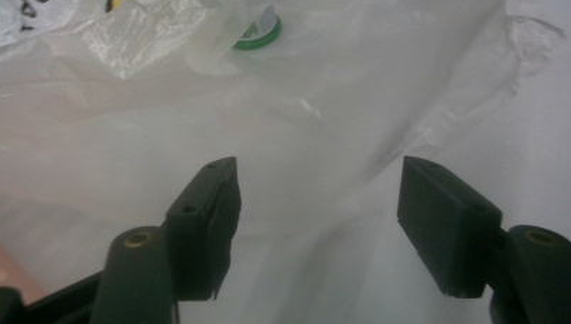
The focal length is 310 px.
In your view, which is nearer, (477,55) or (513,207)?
(513,207)

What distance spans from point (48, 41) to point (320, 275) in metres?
0.239

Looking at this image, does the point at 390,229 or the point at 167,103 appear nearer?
the point at 390,229

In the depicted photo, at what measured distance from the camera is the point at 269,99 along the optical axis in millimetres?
177

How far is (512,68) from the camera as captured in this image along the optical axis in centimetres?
17.2

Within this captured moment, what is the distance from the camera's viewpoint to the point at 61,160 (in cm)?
17.1

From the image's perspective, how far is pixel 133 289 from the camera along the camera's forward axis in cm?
5.3

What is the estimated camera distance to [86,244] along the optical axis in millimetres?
146

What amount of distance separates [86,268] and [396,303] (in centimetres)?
13.4

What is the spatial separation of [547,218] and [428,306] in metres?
0.065

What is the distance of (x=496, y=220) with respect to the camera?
6.7 cm

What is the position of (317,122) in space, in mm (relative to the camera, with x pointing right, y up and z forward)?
(17, 21, 165)

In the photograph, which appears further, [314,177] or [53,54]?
[53,54]

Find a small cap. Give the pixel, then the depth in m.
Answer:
[257, 33], 0.203 m

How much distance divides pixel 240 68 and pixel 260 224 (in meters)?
0.105

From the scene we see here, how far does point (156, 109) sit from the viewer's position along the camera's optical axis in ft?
0.605

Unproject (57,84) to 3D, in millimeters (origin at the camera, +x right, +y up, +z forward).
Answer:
(-148, 50, 199)

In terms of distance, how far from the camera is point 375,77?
0.176 meters
